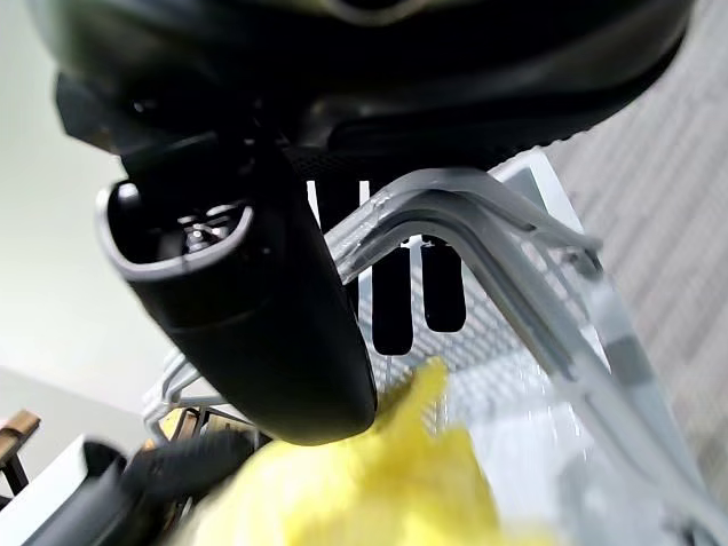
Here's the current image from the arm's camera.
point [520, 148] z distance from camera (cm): 6.9
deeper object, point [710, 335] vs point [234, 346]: point [710, 335]
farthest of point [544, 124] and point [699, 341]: point [699, 341]
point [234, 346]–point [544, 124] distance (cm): 6.9
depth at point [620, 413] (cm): 9.4
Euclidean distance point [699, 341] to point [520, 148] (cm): 77.9
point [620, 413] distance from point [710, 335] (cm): 72.4
